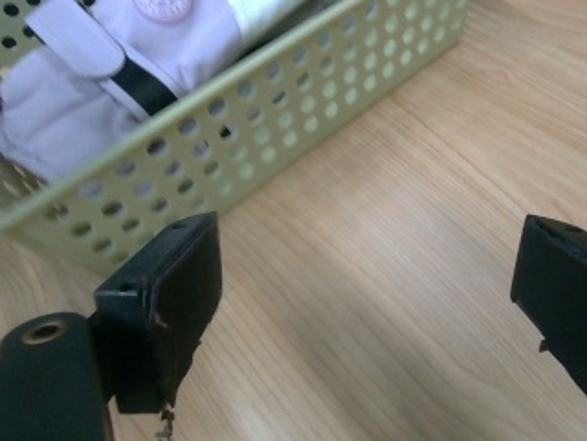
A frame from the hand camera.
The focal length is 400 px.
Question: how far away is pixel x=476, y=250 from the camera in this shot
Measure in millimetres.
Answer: 191 millimetres, roughly.

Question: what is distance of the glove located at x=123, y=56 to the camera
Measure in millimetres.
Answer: Close to 203 millimetres.

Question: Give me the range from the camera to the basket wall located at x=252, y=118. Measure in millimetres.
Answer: The basket wall located at x=252, y=118 sits about 190 millimetres away.

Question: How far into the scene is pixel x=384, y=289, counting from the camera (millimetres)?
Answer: The camera is 191 millimetres from pixel x=384, y=289.

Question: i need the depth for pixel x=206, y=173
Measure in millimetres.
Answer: About 196 millimetres from the camera.

